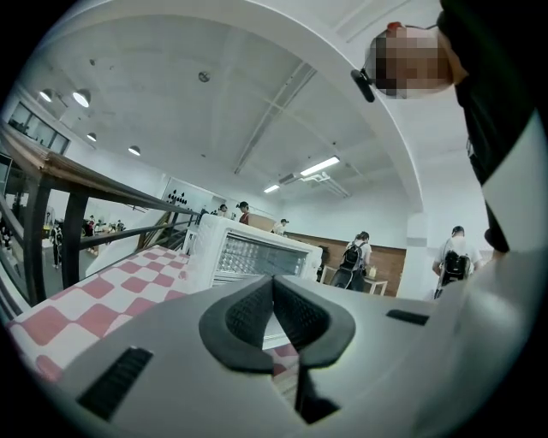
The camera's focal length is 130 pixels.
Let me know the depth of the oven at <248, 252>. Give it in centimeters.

59.3 centimeters

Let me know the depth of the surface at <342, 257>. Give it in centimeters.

311.0 centimeters

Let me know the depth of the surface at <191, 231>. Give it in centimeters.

181.4 centimeters

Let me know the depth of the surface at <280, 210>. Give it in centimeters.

653.1 centimeters

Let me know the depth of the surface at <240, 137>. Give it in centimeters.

349.0 centimeters

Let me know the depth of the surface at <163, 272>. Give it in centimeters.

38.7 centimeters

